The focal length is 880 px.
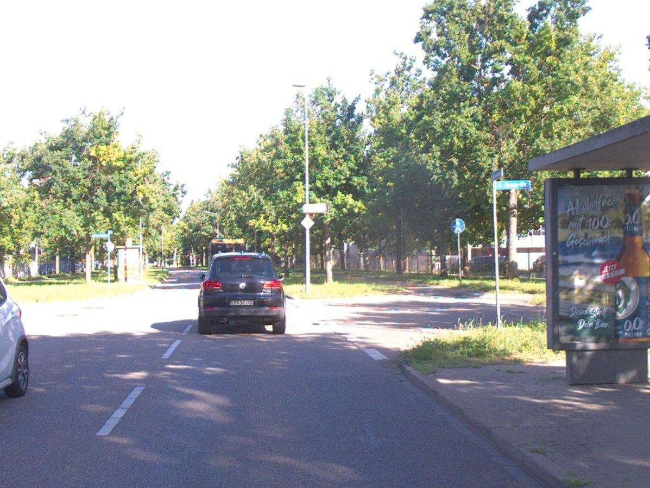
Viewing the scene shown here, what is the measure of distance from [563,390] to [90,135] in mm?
39781

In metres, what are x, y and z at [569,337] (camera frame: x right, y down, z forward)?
(2.78, 1.01, 10.14)

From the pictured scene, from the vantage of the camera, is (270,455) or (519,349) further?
(519,349)

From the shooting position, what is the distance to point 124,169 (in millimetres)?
47252

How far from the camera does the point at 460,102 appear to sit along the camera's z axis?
40.4 meters

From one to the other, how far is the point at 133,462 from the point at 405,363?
6833 mm

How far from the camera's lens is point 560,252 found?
33.0 feet

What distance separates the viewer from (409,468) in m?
6.79

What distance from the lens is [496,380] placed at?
10.8m

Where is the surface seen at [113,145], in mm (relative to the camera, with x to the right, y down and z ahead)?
(-11528, -5145, 47429)

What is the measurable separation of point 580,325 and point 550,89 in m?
29.9

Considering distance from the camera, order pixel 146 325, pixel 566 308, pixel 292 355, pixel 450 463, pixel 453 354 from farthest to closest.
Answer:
pixel 146 325
pixel 292 355
pixel 453 354
pixel 566 308
pixel 450 463

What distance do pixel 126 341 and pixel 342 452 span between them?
1050 centimetres

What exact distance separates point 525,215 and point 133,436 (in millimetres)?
40739

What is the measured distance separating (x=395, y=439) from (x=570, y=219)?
367cm

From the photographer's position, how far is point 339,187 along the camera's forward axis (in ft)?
150

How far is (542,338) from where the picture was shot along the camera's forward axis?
1447 centimetres

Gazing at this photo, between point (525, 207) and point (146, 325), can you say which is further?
point (525, 207)

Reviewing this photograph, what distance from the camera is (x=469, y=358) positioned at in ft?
41.9

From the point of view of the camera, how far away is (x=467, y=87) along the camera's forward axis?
38664mm

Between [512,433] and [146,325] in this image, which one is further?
[146,325]

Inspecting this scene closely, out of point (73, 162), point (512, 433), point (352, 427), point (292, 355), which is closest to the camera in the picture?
point (512, 433)

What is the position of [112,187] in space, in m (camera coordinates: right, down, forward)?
(-12.16, -3.10, 49.72)
